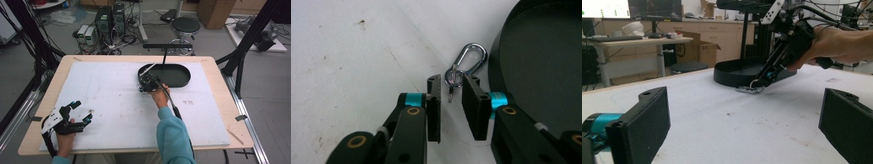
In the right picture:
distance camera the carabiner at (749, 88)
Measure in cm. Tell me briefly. Somewhere near 41.2 centimetres.
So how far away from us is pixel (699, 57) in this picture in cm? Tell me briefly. Its depth is about 207.5 centimetres.
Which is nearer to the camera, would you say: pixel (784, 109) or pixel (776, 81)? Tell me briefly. Going with pixel (784, 109).
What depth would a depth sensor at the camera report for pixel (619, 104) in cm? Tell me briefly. The camera is 34.3 centimetres from pixel (619, 104).
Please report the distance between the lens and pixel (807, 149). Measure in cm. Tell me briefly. About 22.5 centimetres from the camera.
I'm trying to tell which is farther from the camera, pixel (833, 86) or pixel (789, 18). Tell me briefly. Pixel (833, 86) sits farther back.
